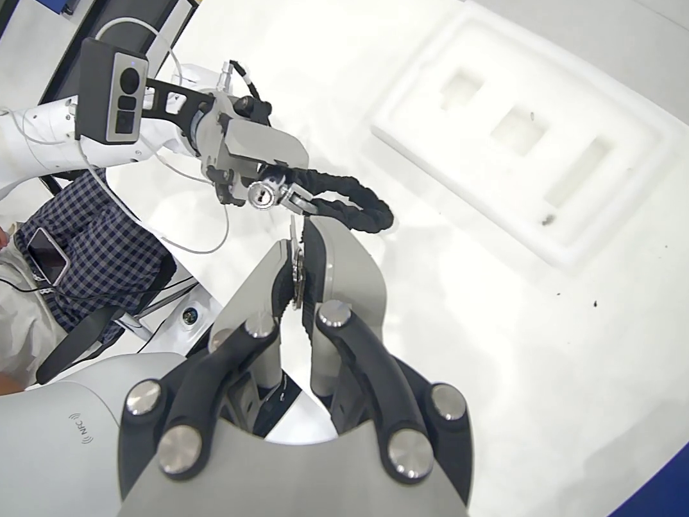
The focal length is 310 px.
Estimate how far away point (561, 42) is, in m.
0.869
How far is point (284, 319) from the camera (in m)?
0.500
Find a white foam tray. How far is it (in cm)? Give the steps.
Pixel: (525, 130)
Opposite edges: (471, 204), (577, 58)
Size in pixels = sqrt((577 - 471)^2 + (204 - 58)^2) = 180 px
Real size: about 22.2 cm
Distance = focal length * real size / size in pixels = 310 * 22.2 / 180 = 38.2 cm
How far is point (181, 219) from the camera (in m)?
0.572
